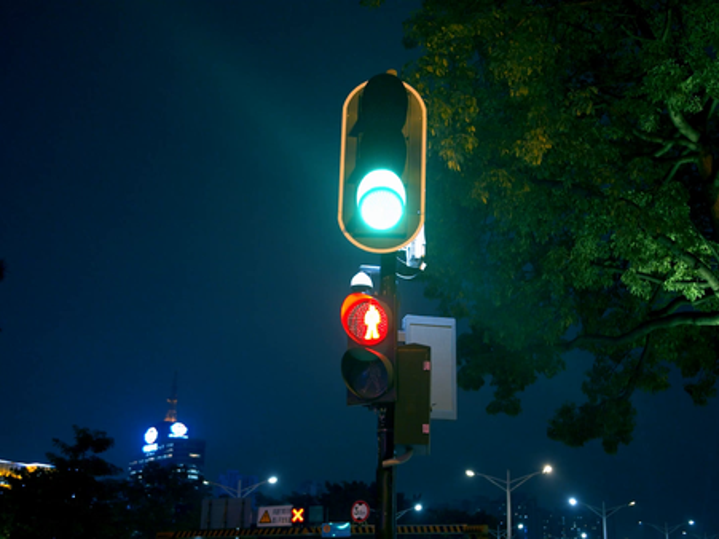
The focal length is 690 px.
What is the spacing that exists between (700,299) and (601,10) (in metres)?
6.56

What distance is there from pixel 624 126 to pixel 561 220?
2328 mm

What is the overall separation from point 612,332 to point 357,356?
16325 millimetres

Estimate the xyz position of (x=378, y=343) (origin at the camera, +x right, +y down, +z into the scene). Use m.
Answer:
(0.11, 0.41, 3.85)

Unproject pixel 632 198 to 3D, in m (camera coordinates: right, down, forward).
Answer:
(5.28, -1.37, 13.23)

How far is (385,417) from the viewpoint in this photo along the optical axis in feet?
13.2

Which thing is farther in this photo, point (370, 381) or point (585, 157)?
point (585, 157)

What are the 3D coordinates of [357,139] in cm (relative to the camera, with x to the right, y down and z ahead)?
(-1, -69, 367)

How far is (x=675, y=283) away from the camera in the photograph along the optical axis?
13.5 m

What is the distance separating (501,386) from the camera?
18.6 m

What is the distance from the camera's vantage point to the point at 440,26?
12.6 m

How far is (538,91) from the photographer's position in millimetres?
12945

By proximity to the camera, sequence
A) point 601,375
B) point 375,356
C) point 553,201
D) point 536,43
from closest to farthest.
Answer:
point 375,356
point 536,43
point 553,201
point 601,375

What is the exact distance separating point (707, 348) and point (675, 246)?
21.2 feet

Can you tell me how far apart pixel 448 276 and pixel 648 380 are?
6.75 m

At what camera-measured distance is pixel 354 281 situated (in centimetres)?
592

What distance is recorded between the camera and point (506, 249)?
16567 mm

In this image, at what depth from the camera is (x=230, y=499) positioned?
26643 mm

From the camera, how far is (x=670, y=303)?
54.6 ft

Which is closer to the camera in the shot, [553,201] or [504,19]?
[504,19]

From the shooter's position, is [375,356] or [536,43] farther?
[536,43]

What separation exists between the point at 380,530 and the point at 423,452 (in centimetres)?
63

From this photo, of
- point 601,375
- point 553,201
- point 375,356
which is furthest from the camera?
point 601,375
